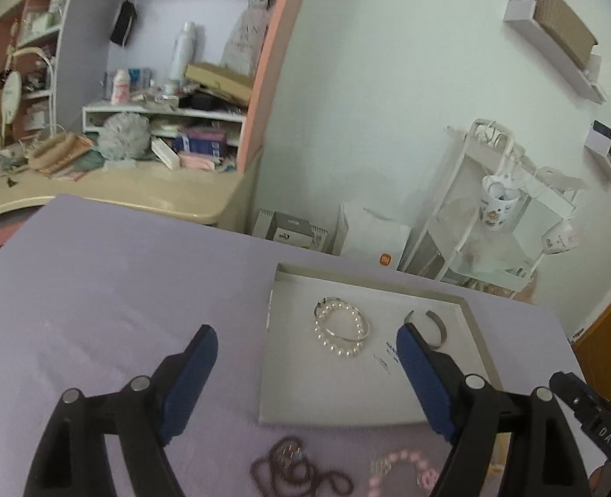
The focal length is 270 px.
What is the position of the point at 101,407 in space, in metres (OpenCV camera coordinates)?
(-0.062, 0.047, 0.054)

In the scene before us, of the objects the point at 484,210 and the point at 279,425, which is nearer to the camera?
the point at 279,425

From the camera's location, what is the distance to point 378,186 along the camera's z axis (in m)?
0.834

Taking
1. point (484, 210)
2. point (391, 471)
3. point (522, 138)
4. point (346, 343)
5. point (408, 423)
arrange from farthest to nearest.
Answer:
point (522, 138) > point (484, 210) > point (346, 343) > point (408, 423) > point (391, 471)

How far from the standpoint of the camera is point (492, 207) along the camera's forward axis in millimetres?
484

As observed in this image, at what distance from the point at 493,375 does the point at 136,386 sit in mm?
378

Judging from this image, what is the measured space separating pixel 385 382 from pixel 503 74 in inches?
36.86

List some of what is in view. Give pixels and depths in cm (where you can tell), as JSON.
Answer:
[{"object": "dark bead necklace", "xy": [297, 478]}, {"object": "pearl bracelet", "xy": [340, 327]}, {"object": "white box", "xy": [375, 244], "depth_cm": 85.6}, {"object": "shallow grey tray", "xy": [344, 403], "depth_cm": 22.4}, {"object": "pink bead bracelet", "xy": [397, 487]}, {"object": "silver cuff bangle", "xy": [439, 324]}]

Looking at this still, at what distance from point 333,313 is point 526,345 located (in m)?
0.393

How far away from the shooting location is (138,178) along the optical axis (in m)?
0.455

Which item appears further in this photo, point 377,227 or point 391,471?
point 377,227

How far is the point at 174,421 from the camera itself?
0.200ft

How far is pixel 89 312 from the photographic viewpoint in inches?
8.46

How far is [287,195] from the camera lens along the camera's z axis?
34.23 inches

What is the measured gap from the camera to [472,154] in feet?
2.048

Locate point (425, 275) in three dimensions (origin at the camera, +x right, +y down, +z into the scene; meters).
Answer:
(0.416, 0.091, 0.871)

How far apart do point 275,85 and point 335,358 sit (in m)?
0.671

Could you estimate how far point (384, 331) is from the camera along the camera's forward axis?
0.308 meters
